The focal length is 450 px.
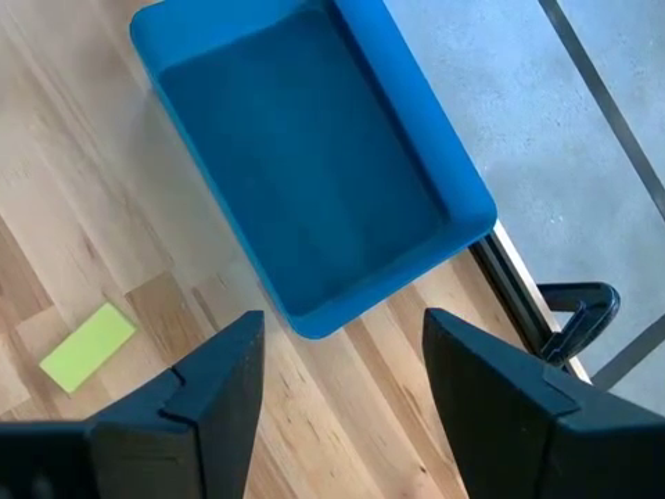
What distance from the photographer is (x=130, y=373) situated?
12.86 inches

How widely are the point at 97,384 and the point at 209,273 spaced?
0.378 feet

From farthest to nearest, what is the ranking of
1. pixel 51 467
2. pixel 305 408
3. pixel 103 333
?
pixel 305 408, pixel 103 333, pixel 51 467

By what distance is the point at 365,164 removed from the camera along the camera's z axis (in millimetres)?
403

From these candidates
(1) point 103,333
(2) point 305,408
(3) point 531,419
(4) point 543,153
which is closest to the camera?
(3) point 531,419

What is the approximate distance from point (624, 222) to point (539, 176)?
385mm

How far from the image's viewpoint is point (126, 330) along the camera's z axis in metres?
0.32

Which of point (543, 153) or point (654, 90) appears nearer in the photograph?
point (543, 153)

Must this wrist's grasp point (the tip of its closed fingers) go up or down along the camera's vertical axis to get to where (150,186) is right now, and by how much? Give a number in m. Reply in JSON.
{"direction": "up", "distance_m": 0.069}

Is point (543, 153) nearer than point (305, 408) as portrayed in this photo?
No

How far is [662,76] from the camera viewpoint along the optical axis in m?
1.79

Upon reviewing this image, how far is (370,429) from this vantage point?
37.6 centimetres

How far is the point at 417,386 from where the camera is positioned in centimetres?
39.3

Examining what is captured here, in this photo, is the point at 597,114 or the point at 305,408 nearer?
the point at 305,408

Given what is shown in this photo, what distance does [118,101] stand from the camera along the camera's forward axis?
13.62 inches

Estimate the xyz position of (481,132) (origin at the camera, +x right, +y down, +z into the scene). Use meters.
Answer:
(0.483, -0.383, 1.498)

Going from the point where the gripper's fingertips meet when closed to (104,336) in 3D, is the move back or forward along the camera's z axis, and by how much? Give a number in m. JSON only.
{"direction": "forward", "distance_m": 0.203}

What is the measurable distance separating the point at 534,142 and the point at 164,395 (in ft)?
5.58

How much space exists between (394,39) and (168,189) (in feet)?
0.71

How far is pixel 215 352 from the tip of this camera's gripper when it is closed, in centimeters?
3.9

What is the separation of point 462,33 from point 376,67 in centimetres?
131.6

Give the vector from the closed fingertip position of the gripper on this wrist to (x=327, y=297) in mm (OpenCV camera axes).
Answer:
(-9, 22, 271)

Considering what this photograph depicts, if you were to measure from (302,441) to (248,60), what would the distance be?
0.32 metres

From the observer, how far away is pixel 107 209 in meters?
0.33

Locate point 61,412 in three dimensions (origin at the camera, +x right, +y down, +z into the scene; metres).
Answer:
(-0.196, 0.118, 0.310)

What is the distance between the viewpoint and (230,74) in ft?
1.23

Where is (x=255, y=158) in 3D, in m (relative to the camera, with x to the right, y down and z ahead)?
(-0.065, -0.076, 0.376)
